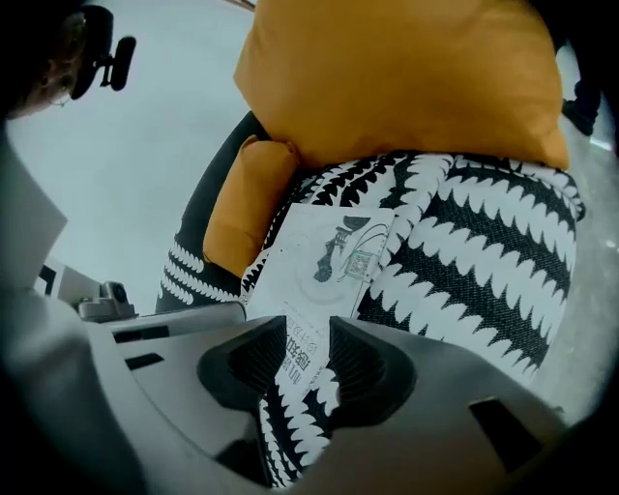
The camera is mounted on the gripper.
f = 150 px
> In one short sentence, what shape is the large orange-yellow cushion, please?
The large cushion is roughly rectangular.
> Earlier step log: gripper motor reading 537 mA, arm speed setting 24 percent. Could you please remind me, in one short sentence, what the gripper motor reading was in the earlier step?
The gripper motor reading was 537 mA.
> What's the difference between how far the spot at pixel (361,158) is and how far the spot at pixel (374,145) is from the camera, in cm? Roughly is fine. Say it as you would aloud.
Four centimetres.
> The spot at pixel (329,266) — depth, in cm? Roughly is fine. Say it as you would aloud.
Eighteen centimetres.
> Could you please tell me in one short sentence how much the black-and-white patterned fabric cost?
I'm sorry, but I can't tell the fabric's price from the photo.
> Along the viewing direction, how far away is the spot at pixel (367,192), in cm? Roughly is fine. Say it as you would aloud.
Eighteen centimetres.
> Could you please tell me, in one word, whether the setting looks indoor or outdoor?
Indoor
